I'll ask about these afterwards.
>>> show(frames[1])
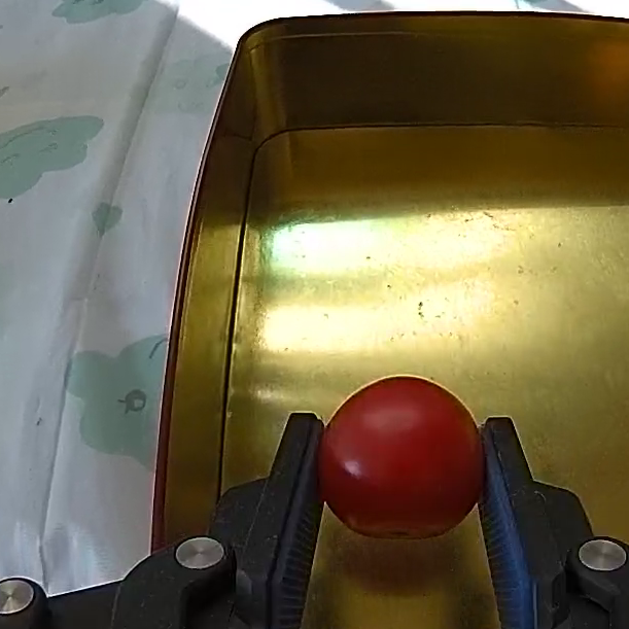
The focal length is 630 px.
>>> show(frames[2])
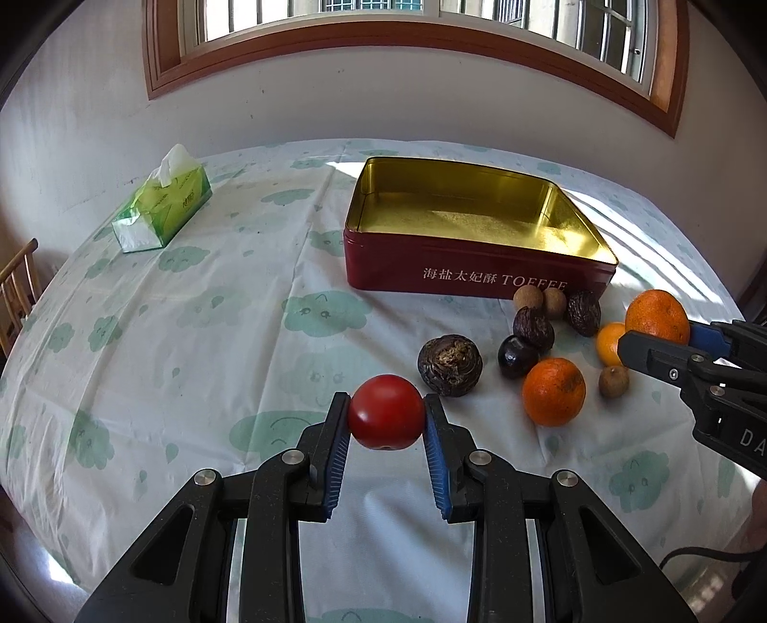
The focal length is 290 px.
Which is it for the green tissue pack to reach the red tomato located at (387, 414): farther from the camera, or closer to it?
closer
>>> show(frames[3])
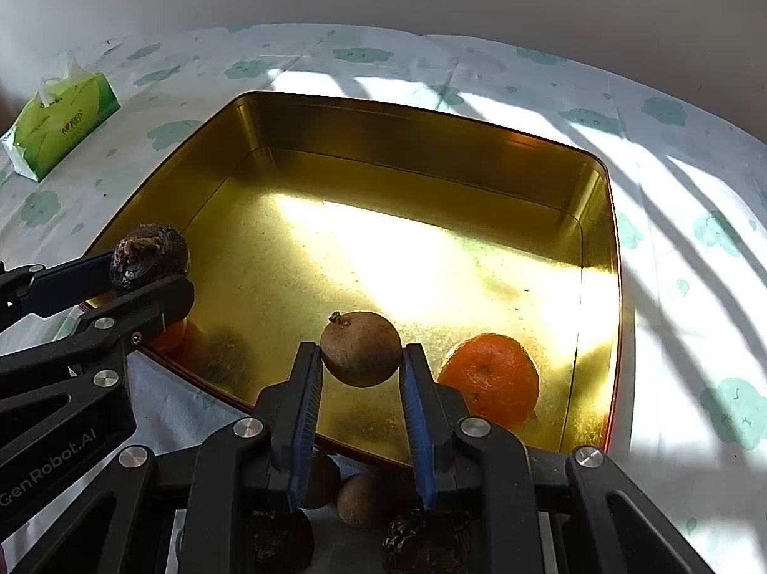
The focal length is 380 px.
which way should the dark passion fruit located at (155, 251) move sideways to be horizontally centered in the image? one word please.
right
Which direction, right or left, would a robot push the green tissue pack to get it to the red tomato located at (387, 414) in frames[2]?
right
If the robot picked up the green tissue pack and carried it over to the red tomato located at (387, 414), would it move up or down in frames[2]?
down
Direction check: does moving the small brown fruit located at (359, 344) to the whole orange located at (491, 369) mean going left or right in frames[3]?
right
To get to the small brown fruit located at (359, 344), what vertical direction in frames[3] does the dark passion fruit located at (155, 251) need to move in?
down
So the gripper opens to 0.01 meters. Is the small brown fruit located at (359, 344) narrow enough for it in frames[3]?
No.
